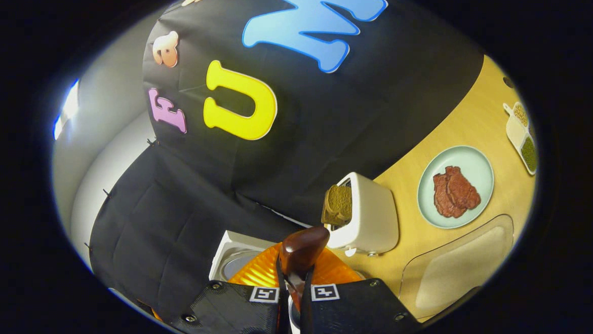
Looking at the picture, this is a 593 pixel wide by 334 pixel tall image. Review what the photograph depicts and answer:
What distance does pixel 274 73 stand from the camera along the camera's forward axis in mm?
348

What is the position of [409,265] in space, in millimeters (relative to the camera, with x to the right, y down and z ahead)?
(262, 250, 233)

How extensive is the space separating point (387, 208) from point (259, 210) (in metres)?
0.65

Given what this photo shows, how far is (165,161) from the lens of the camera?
0.79 metres

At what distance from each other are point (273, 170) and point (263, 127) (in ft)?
0.62

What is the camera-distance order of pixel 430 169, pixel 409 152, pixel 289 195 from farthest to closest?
pixel 289 195 > pixel 409 152 > pixel 430 169

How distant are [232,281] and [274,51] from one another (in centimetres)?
46.1

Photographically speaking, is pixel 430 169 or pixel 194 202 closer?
pixel 430 169

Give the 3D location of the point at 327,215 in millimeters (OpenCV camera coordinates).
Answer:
(76, 132, 373)

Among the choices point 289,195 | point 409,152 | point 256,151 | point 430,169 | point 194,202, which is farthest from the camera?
point 194,202

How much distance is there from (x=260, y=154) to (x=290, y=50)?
401mm

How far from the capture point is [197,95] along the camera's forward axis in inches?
18.14

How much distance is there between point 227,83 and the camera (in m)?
0.40

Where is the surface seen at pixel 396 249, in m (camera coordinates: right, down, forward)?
(0.258, 0.234, 0.304)

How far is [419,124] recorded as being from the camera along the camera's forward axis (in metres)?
0.32

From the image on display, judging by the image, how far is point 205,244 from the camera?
0.86 m

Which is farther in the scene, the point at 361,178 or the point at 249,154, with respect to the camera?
the point at 249,154

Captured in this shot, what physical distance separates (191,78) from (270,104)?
1.150 ft

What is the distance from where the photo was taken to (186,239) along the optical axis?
81.5 cm

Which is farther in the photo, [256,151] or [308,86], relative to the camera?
[256,151]

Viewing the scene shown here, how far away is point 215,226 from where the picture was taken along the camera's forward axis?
0.92 meters

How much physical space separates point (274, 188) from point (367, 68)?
1.920 feet

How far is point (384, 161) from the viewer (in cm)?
45.0
